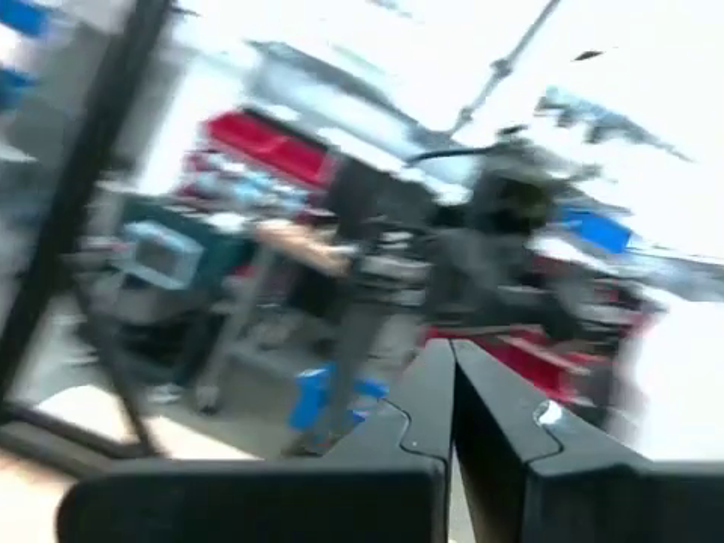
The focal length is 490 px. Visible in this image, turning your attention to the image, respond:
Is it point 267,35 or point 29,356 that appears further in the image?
point 267,35

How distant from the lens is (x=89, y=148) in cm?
53.1

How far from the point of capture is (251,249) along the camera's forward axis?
101.02 inches

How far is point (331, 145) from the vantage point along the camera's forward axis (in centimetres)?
396.6

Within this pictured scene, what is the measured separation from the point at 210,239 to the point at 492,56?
2525 mm

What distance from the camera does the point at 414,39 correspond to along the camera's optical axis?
3707 millimetres

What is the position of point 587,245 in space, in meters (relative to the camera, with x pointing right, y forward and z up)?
(1.593, 3.316, 0.186)

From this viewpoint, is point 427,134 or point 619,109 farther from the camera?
point 427,134

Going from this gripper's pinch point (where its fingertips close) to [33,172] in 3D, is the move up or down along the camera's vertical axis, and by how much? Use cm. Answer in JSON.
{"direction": "up", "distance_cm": 59.2}

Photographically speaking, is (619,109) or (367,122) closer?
(619,109)

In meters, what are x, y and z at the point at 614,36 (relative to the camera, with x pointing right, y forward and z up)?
(1.730, 3.193, 1.607)

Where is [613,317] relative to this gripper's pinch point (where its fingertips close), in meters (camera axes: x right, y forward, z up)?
(0.143, 0.196, -0.011)

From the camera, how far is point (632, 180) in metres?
3.465

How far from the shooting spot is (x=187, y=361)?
2.509m

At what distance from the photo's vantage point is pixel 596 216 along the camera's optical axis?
10.692 feet

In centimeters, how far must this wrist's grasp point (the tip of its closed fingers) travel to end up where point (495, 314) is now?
18.1

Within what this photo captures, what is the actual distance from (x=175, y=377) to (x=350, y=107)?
2.554 meters

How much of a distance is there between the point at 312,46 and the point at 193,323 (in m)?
2.547

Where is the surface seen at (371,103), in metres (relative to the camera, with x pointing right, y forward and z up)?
(0.089, 3.955, 1.356)

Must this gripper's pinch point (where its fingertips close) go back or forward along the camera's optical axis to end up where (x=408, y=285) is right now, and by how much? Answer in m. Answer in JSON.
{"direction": "forward", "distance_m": 0.189}

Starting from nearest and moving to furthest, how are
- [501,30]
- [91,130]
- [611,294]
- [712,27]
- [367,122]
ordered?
1. [611,294]
2. [91,130]
3. [712,27]
4. [501,30]
5. [367,122]

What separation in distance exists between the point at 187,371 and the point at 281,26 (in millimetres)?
2877

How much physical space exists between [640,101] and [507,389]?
12.969ft

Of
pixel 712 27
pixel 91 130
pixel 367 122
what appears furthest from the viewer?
pixel 367 122

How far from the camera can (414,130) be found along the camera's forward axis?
385.6 centimetres

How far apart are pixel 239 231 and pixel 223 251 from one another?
12.8 centimetres

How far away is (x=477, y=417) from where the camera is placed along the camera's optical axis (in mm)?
78
